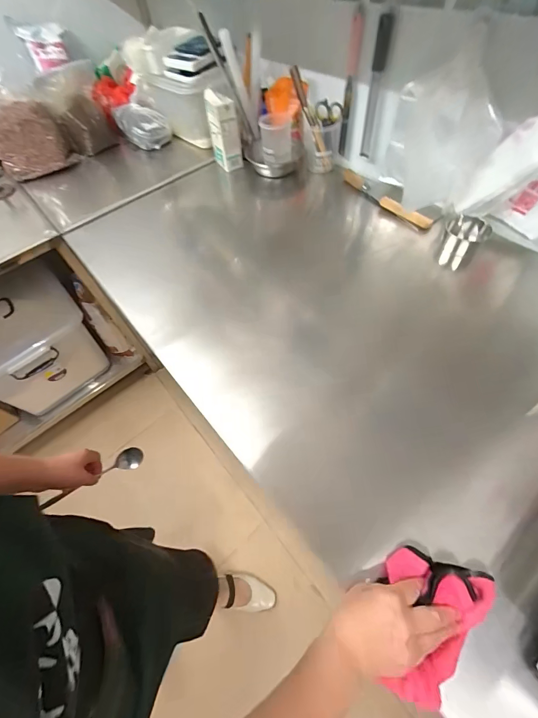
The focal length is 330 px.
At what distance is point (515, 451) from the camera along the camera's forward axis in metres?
0.874

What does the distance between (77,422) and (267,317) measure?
92.8cm

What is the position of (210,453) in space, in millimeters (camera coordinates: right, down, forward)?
(-243, 384, 1423)

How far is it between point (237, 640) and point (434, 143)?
1471 mm

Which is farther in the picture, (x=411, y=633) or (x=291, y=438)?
(x=291, y=438)

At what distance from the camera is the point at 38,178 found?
1.091 metres

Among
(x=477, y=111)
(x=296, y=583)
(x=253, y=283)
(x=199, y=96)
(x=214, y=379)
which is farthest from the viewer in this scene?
(x=214, y=379)

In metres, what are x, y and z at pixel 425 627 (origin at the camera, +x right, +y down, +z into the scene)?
(0.175, 0.294, 0.395)

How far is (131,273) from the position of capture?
1.314 metres

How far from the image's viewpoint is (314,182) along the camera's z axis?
0.990 meters

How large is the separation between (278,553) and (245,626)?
0.216 m

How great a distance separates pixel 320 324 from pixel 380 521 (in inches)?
28.08

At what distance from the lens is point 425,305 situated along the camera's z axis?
1.006m

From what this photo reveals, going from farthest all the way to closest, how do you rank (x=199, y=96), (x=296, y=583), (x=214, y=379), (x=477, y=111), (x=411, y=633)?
(x=214, y=379) > (x=296, y=583) > (x=199, y=96) > (x=477, y=111) > (x=411, y=633)

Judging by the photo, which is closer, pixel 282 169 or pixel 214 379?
pixel 282 169

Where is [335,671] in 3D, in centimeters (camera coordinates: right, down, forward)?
(6.7, 30.7, 36.0)

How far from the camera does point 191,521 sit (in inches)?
50.85

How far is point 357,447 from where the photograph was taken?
1.297 m

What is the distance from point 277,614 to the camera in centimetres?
113.0

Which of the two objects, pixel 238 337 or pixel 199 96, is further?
pixel 238 337

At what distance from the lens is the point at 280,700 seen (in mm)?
336

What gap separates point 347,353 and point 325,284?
29.3 centimetres

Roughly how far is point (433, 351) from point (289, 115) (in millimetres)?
888
